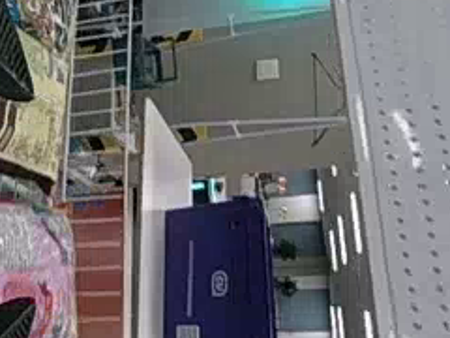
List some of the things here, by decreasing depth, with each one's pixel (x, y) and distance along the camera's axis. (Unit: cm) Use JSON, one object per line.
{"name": "green potted plant", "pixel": [285, 286], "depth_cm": 1246.9}
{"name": "green potted plant", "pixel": [287, 250], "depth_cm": 1246.4}

